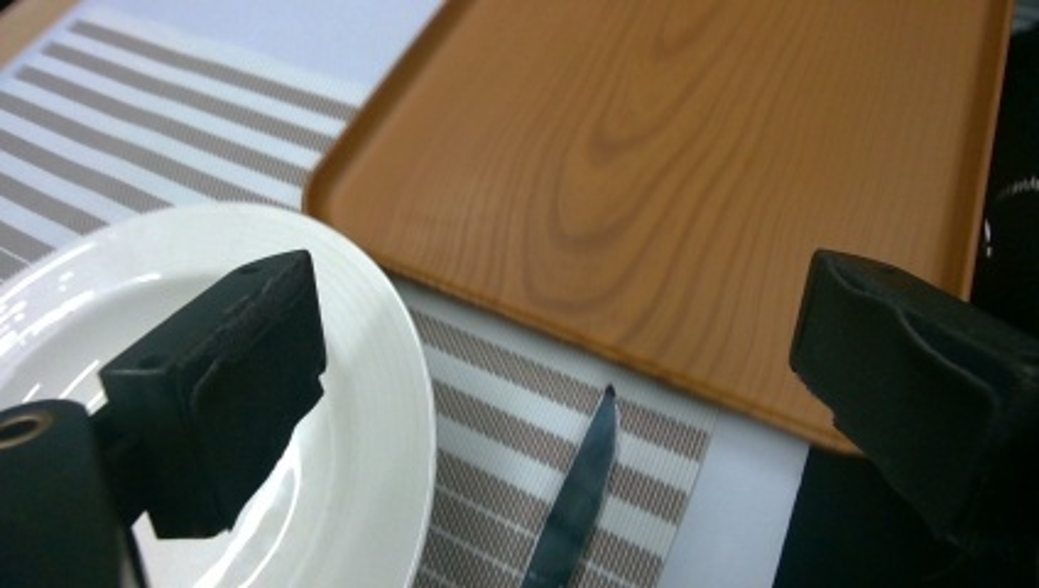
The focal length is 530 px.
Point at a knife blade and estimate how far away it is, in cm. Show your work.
Pixel: (577, 491)
Edges: (563, 484), (604, 501)
Size in the image = √((604 - 563)² + (501 - 484)²) = 44 px
Real size ≈ 1.5 cm
Distance = focal length · real size / size in the image = 530 · 1.5 / 44 = 18.1 cm
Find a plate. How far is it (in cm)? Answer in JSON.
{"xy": [356, 405], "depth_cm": 18.2}
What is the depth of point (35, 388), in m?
0.205
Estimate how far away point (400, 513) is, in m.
0.159
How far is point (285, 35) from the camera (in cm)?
32.2
